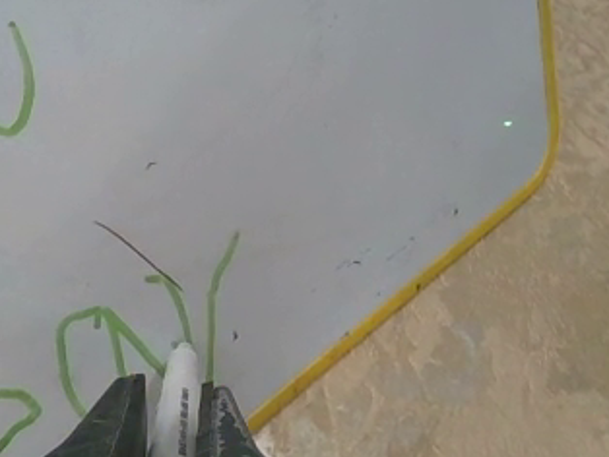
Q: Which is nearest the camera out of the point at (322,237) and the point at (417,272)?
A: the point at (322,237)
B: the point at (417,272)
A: A: the point at (322,237)
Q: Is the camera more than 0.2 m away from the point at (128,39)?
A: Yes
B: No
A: B: No
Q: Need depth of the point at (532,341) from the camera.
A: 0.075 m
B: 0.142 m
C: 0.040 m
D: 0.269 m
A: D: 0.269 m
